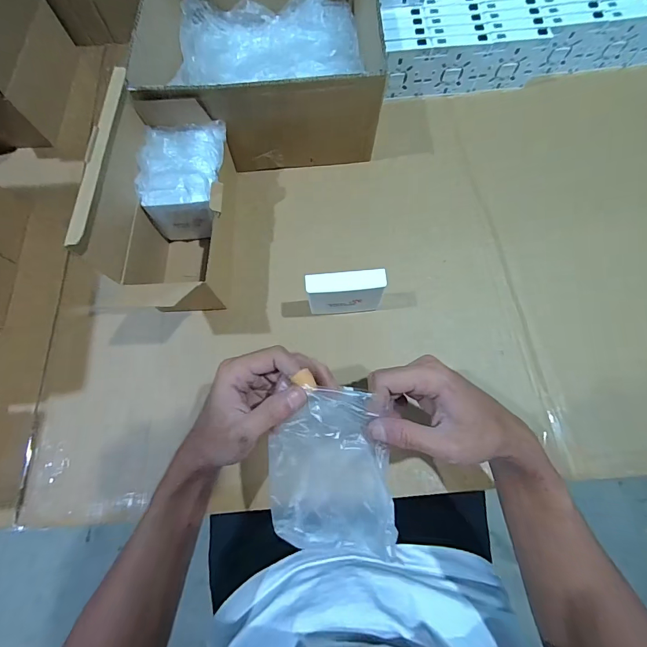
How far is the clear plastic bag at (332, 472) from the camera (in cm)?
27.7
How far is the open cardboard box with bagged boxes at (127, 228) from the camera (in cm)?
41.6
